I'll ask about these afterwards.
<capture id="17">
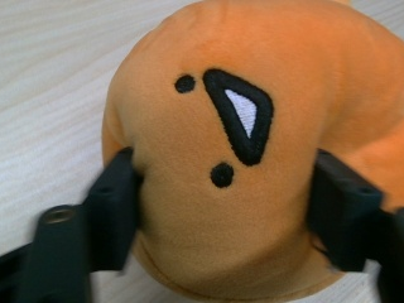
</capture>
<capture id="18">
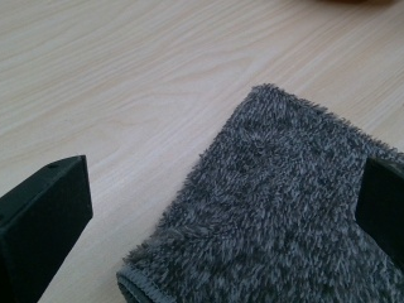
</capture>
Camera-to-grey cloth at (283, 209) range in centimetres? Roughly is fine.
14 centimetres
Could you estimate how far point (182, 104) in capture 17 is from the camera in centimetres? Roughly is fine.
8 centimetres
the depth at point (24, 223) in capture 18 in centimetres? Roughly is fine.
6 centimetres
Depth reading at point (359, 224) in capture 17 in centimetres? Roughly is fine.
7 centimetres
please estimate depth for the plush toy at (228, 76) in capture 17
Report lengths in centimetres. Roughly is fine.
8 centimetres
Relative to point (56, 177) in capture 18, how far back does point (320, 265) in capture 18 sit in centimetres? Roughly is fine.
5 centimetres
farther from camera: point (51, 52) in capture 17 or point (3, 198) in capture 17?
Point (51, 52) in capture 17
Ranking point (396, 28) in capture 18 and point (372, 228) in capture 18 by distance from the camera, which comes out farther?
Point (396, 28) in capture 18
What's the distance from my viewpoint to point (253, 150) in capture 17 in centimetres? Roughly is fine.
8 centimetres
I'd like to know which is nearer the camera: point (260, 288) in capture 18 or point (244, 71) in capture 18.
Point (260, 288) in capture 18
